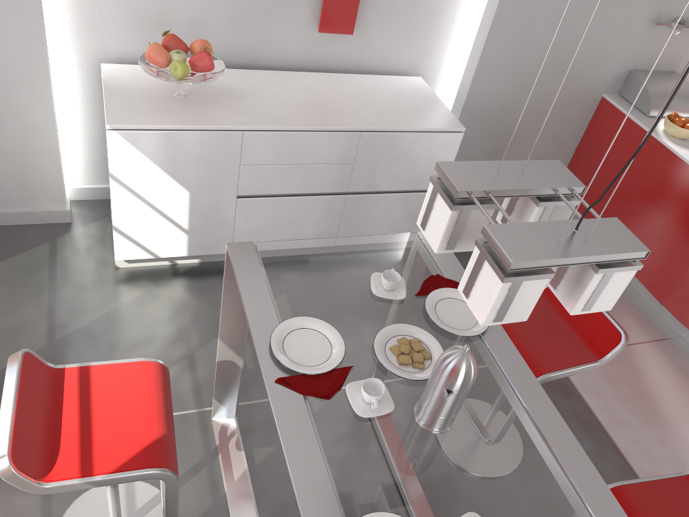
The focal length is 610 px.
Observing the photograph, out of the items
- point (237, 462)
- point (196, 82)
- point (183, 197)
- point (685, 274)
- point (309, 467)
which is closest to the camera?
point (309, 467)

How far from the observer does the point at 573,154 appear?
437 centimetres

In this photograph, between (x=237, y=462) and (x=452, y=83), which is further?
(x=452, y=83)

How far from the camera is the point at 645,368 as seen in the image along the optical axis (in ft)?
11.2

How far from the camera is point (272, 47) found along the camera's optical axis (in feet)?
11.0

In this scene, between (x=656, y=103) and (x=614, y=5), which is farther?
(x=656, y=103)

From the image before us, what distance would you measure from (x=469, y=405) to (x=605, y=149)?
299cm

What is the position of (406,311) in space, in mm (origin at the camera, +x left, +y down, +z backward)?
(-196, 167, -1936)

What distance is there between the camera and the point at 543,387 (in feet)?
10.4

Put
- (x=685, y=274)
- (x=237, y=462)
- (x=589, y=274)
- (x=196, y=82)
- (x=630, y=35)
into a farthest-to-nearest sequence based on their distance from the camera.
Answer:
(x=630, y=35) > (x=685, y=274) > (x=196, y=82) > (x=237, y=462) > (x=589, y=274)

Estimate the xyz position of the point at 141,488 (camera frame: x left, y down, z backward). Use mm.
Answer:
(782, 887, -2353)

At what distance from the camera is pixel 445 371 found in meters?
1.48

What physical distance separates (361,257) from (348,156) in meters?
1.18

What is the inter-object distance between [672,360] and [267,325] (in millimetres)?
2763

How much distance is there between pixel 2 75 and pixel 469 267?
8.61 feet

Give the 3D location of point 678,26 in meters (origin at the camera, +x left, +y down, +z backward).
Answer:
(-2.08, -1.45, -3.82)

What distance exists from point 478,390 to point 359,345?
1.18ft

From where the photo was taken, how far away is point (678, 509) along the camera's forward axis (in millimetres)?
1878

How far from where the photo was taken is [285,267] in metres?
1.98

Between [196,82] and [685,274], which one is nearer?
[196,82]

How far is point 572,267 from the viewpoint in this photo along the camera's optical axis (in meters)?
1.16

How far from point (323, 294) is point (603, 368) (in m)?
2.13

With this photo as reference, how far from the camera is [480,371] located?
1802 mm
